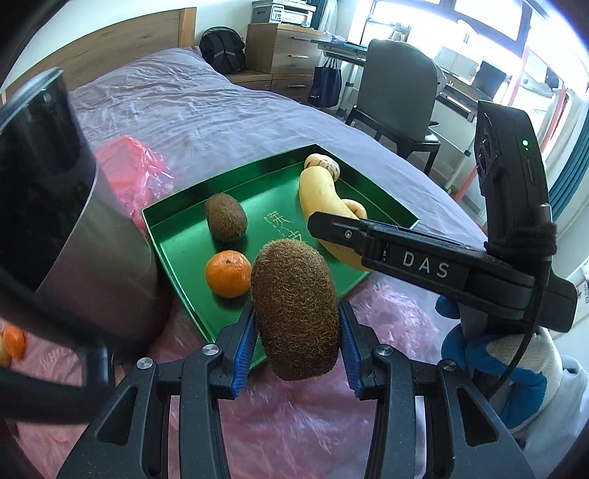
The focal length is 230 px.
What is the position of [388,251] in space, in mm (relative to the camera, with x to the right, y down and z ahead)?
(37, 1, 86)

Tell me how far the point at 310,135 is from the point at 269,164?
0.17 metres

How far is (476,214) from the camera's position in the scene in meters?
1.65

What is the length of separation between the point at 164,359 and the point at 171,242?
136mm

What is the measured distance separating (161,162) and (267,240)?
223 mm

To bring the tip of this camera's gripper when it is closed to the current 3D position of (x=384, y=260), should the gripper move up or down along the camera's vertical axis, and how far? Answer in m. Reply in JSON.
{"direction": "up", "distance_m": 0.030}

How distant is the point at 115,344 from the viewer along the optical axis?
0.404 ft

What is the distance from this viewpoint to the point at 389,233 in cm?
8.4

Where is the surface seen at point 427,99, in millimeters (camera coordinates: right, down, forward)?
(551, -622, 668)

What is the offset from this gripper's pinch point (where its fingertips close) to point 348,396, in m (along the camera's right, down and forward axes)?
(0.046, 0.091, 0.029)

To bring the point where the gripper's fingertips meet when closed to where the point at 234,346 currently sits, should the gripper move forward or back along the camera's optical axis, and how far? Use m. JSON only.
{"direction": "back", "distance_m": 0.054}

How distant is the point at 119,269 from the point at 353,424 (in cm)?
22.0

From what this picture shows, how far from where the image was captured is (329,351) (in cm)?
9.1

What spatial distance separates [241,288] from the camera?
0.652 ft

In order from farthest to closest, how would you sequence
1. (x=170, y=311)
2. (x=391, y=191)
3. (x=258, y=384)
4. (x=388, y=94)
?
(x=388, y=94) → (x=391, y=191) → (x=170, y=311) → (x=258, y=384)

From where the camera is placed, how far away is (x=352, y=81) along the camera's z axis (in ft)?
4.60

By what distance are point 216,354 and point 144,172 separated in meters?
0.27

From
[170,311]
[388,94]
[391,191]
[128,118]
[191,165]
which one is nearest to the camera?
[170,311]

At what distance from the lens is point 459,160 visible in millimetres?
1120

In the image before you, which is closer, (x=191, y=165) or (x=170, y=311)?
(x=170, y=311)

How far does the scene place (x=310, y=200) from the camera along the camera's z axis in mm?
178

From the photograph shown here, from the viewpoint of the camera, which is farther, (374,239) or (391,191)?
(391,191)

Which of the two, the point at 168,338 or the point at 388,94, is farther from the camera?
the point at 388,94

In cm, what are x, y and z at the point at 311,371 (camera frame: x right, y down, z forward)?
(0.7, 5.4, 9.0)

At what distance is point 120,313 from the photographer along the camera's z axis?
5.08 inches

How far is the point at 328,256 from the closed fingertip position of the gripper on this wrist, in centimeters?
13.7

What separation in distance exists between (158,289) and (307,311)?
0.533 ft
